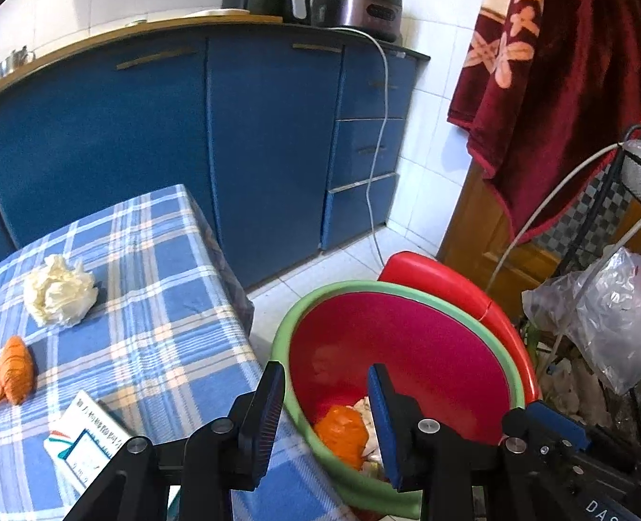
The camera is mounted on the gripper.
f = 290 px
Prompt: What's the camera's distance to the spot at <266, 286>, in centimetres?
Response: 98.3

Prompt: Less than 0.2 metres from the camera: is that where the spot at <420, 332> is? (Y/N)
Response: N

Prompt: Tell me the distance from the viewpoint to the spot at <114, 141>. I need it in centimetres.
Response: 41.0

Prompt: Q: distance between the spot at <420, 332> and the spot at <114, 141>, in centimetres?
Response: 60.3

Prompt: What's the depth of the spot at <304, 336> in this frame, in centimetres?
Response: 28.2

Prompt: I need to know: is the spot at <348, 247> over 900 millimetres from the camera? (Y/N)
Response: Y

